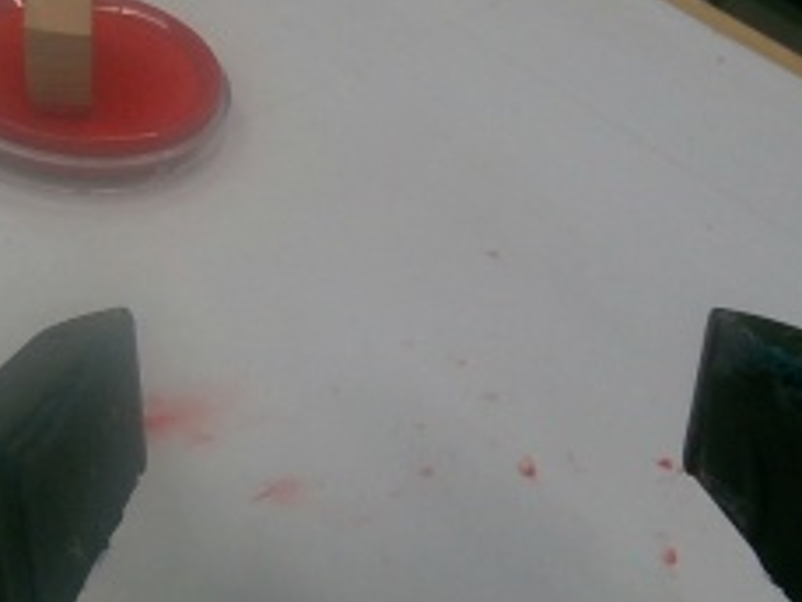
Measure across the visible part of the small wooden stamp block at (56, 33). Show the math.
True size ~ 1.5 cm
Edges: (26, 33), (92, 33)
Apparent size = 92 - 26 = 66 px
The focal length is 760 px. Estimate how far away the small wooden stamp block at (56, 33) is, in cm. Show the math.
Depth = focal length * true size / apparent size = 760 * 1.5 / 66 = 17.3 cm
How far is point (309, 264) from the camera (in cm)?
20.1
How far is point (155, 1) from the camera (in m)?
0.263
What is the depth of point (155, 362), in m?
0.168
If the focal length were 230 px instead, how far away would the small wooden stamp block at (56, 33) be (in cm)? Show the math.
Depth = focal length * true size / apparent size = 230 * 1.5 / 66 = 5.2 cm
